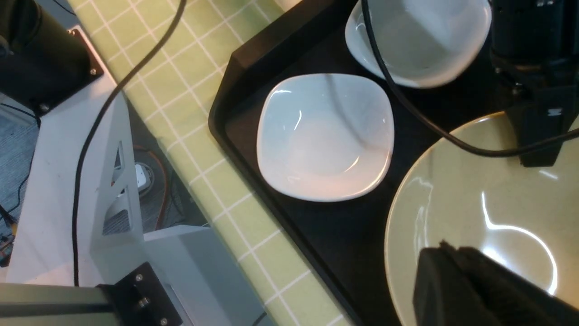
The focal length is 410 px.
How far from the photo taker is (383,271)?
0.371m

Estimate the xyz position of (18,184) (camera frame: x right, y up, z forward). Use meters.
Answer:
(-0.834, -0.040, 1.233)

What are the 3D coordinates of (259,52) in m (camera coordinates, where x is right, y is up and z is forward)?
(-0.037, 0.117, 0.406)

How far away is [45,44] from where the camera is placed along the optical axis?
1.422 feet

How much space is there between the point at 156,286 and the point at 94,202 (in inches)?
5.51

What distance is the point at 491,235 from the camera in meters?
0.359

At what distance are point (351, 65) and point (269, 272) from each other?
227 millimetres

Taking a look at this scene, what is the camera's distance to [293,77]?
0.407 metres

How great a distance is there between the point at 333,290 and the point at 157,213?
2.630 feet

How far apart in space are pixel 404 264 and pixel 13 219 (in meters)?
0.572

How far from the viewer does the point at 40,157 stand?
48.1 centimetres

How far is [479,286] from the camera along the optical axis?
0.092 m

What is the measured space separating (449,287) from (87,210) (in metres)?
0.466

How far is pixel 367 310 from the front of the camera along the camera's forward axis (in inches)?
14.31

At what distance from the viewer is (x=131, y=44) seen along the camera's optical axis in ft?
1.569

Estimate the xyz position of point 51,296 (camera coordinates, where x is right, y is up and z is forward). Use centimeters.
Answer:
(-17.1, -8.8, 28.7)

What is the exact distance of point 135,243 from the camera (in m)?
0.591

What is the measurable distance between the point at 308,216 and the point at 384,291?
3.80 inches

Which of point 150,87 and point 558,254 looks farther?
point 150,87
